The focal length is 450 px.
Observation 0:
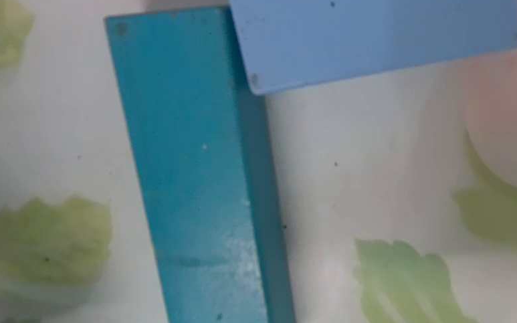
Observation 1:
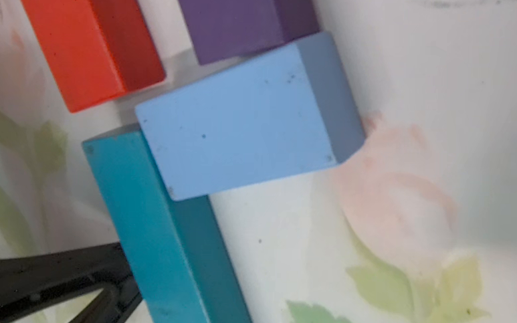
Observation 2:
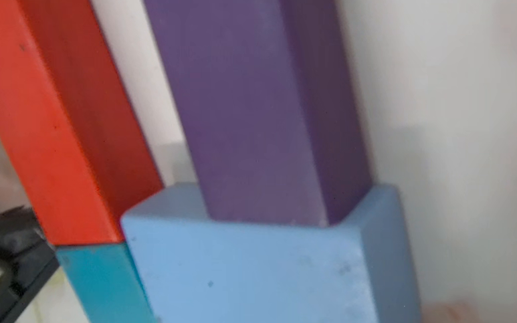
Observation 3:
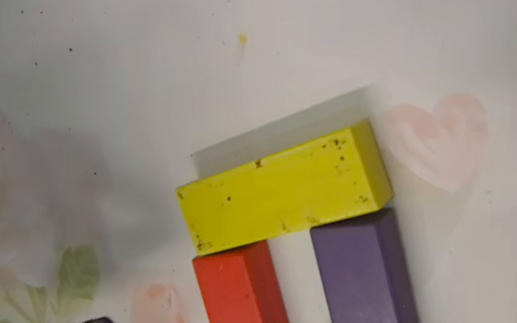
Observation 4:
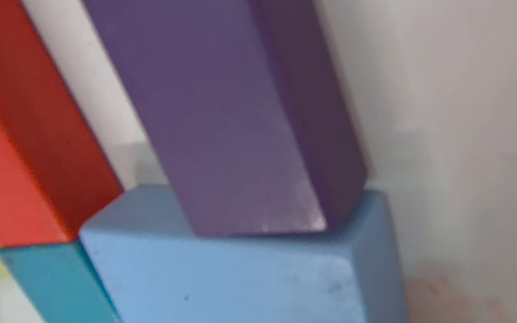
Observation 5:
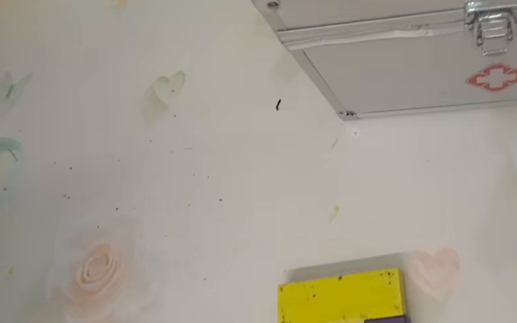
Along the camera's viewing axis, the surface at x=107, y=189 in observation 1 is 166 millimeters out.
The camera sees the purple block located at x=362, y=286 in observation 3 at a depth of 174 millimeters.
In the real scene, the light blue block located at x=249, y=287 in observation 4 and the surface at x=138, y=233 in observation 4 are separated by 24 millimeters, point to point.
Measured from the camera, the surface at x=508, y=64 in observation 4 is 54 millimeters away.
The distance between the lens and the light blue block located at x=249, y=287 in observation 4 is 82 millimeters.
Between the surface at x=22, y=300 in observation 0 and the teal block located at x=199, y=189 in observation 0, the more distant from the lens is the surface at x=22, y=300 in observation 0.
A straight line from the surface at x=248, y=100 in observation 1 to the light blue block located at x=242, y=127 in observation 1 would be 7 millimeters long.
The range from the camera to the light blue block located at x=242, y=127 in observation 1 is 120 millimeters.
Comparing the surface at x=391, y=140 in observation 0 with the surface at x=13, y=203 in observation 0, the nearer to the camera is the surface at x=391, y=140 in observation 0.
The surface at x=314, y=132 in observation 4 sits 64 millimeters from the camera.
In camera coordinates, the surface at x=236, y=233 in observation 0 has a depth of 117 millimeters.
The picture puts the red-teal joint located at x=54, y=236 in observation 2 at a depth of 132 millimeters.
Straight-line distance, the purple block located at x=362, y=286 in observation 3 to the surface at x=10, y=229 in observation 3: 262 millimeters.
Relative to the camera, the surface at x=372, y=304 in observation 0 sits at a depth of 124 millimeters.
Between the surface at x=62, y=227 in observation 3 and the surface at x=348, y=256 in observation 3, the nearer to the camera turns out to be the surface at x=348, y=256 in observation 3.
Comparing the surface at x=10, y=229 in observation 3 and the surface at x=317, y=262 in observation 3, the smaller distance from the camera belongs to the surface at x=317, y=262 in observation 3.
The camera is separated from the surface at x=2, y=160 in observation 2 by 170 millimeters.
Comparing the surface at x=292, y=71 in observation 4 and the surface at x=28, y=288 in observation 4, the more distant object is the surface at x=28, y=288 in observation 4.
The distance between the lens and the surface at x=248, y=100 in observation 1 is 115 millimeters.
